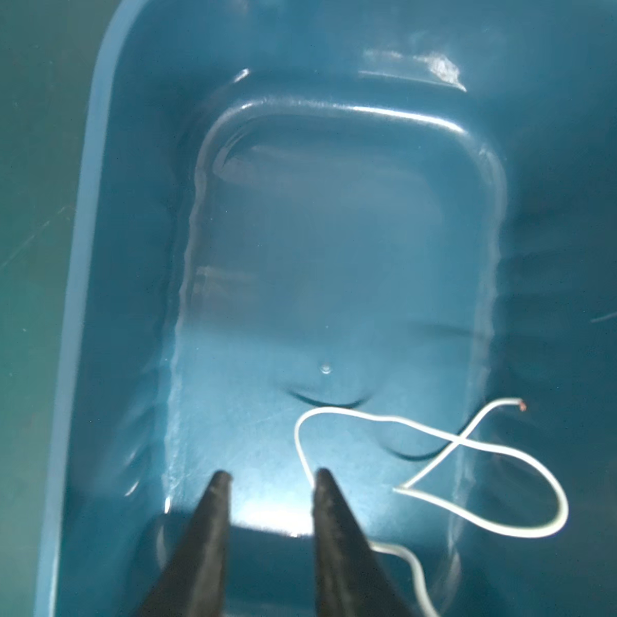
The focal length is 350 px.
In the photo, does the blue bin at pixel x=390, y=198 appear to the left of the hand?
Nope

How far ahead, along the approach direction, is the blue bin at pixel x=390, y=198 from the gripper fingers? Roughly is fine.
9 centimetres

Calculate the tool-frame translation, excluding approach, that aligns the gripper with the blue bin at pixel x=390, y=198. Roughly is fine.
Right: 5 centimetres, up: 6 centimetres

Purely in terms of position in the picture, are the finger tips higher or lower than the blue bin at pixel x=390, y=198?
Lower

